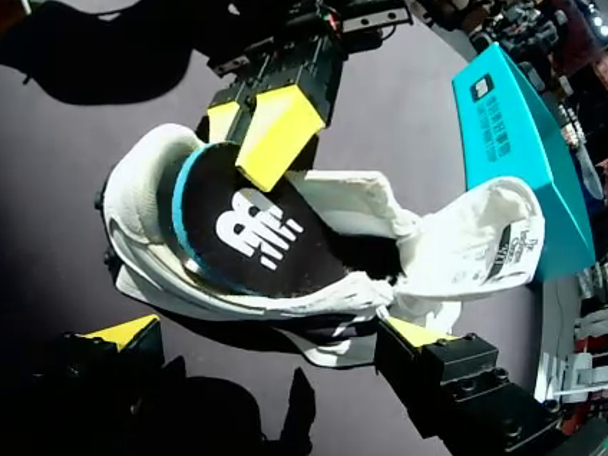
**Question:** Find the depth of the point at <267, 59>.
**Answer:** 0.140 metres

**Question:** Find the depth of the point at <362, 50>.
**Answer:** 0.148 metres

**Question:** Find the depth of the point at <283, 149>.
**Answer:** 0.120 metres

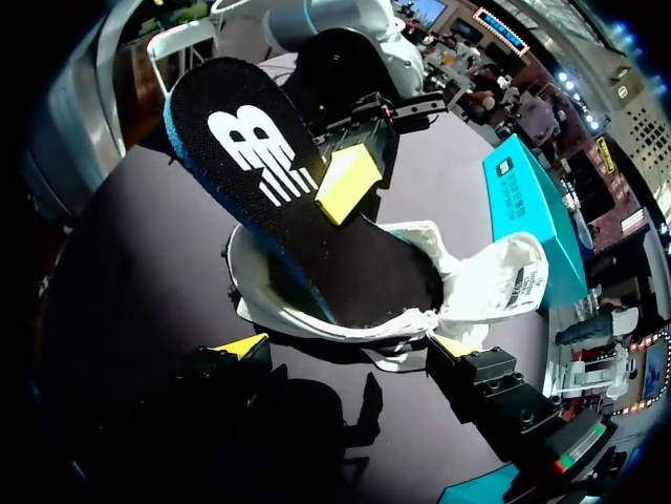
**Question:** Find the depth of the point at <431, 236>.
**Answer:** 0.146 metres

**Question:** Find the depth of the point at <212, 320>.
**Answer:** 0.171 metres

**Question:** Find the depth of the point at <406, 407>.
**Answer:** 0.208 metres

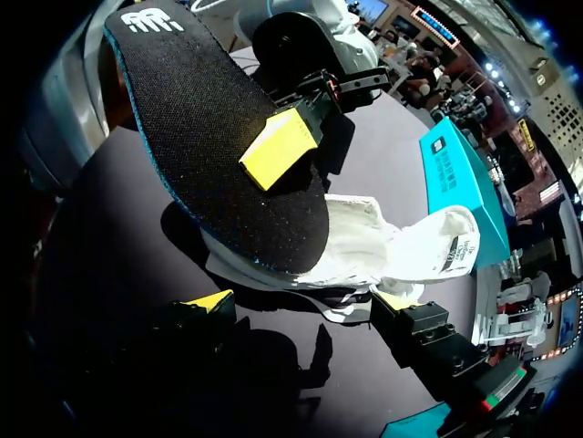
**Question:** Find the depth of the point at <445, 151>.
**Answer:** 0.378 metres

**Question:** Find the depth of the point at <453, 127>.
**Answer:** 0.415 metres

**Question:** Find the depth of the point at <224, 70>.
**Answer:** 0.069 metres

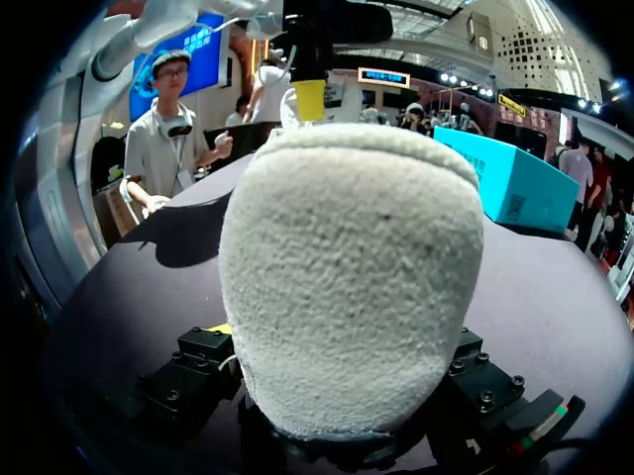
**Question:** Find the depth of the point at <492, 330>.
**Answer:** 0.122 metres

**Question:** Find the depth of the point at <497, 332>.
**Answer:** 0.118 metres

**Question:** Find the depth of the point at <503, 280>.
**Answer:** 0.168 metres

